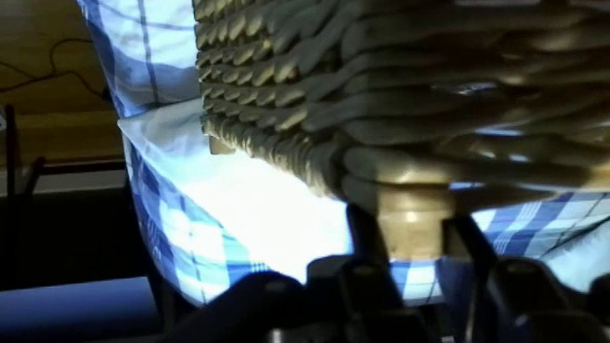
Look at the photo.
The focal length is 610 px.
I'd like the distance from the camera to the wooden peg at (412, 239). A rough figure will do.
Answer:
Approximately 6 inches.
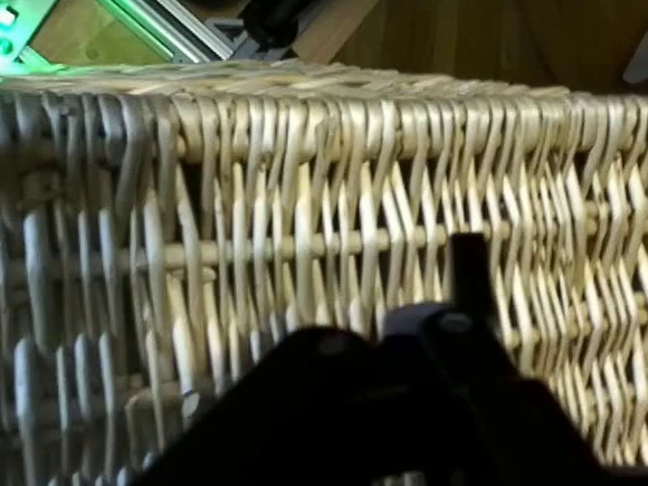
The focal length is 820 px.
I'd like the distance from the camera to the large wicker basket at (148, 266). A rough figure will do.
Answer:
Approximately 9 inches.
